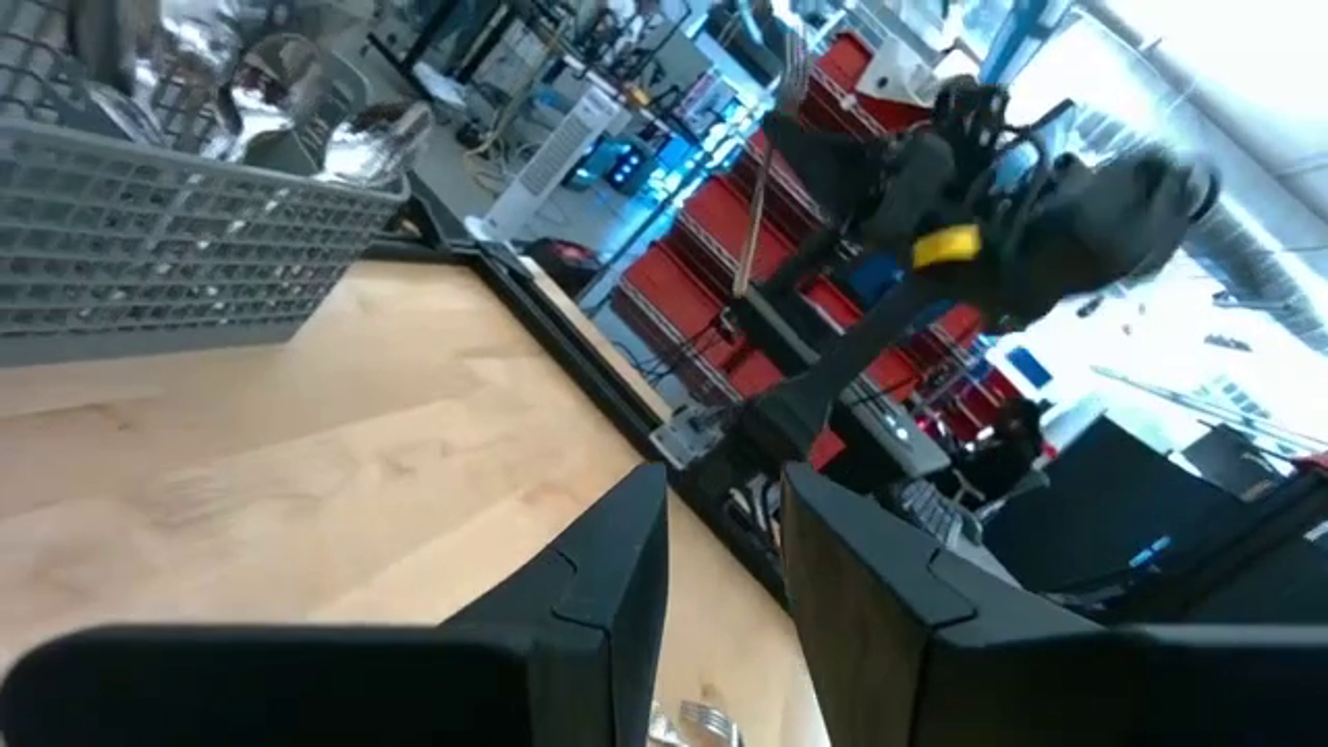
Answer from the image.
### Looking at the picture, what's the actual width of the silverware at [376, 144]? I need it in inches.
Width-wise, the silverware at [376, 144] comes in at 1.9 in.

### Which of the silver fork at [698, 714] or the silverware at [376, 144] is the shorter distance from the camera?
Looking at the silver fork at [698, 714] and the silverware at [376, 144], what sits nearer the lens is the silverware.

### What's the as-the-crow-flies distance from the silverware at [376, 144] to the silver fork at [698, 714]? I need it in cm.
From the silverware at [376, 144] to the silver fork at [698, 714] it is 42.0 cm.

